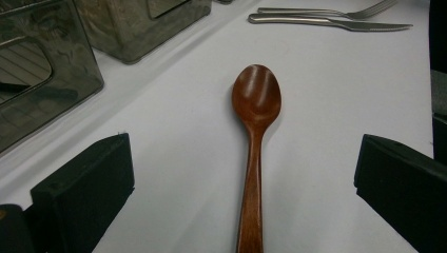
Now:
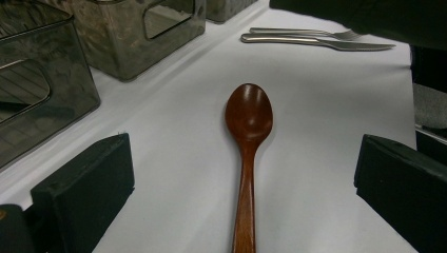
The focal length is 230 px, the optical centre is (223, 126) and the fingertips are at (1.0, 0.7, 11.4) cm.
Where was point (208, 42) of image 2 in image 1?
[214, 23]
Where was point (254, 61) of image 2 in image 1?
[262, 42]
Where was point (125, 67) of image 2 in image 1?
[129, 49]
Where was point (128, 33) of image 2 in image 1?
[130, 12]
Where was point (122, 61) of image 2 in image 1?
[126, 42]
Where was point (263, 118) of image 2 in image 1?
[271, 100]
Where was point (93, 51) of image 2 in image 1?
[95, 30]
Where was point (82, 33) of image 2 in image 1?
[84, 12]
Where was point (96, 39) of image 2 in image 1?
[98, 18]
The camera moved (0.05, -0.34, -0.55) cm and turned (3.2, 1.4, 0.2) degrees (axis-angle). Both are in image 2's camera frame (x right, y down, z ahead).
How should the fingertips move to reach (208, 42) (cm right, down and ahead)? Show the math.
Same point in image 1: (214, 23)
Lens distortion: small
Without the rotation = (214, 23) rotated by (-3.2, -1.4, -0.2) degrees = (208, 38)
Disparity in y = 38 − 42 = -4 px, too small to triangulate
Depth by eye ≈ 29.9 cm
Right of the camera = (x − centre x) × depth / focal length = (208 − 223) × 29.9 / 230 = -1.9 cm
Down from the camera = (y − centre y) × depth / focal length = (42 − 126) × 29.9 / 230 = -10.9 cm
From the fingertips = (right, down, depth) − fingertips = (-1.9, -10.9, 29.9) − (1.0, 0.7, 11.4) = (-2.9, -11.6, 18.5) cm
Would closing now pinch that exact spot? no
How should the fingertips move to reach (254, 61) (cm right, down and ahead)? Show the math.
Same point in image 1: (262, 42)
Lens distortion: small
Without the rotation = (262, 42) rotated by (-3.2, -1.4, -0.2) degrees = (255, 56)
Disparity in y = 56 − 61 = -5 px, too small to triangulate
Depth by eye ≈ 28.0 cm
Right of the camera = (x − centre x) × depth / focal length = (254 − 223) × 28.0 / 230 = 3.8 cm
Down from the camera = (y − centre y) × depth / focal length = (61 − 126) × 28.0 / 230 = -7.9 cm
From the fingertips = (right, down, depth) − fingertips = (3.8, -7.9, 28.0) − (1.0, 0.7, 11.4) = (2.8, -8.6, 16.6) cm
Would closing now pinch that exact spot? no
